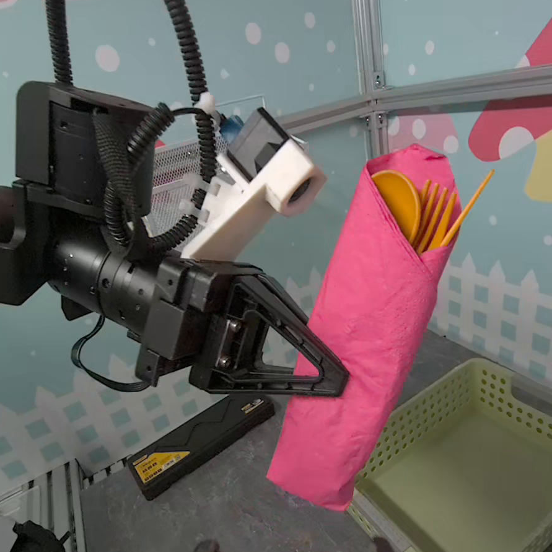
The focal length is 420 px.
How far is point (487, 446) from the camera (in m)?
0.59
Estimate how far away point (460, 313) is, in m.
0.83
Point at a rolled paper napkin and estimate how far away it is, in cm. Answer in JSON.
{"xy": [366, 336], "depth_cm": 21.9}
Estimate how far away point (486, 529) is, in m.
0.49
